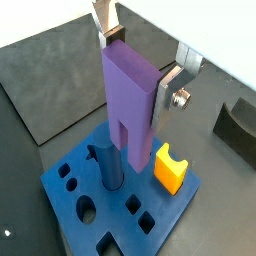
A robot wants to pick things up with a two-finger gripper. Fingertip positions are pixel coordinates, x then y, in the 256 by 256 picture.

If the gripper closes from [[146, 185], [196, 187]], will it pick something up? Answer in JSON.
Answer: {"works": false, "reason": "slips"}

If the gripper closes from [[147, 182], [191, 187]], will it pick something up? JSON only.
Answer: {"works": false, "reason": "slips"}

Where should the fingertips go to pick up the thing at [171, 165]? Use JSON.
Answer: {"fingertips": [[151, 159], [188, 186]]}

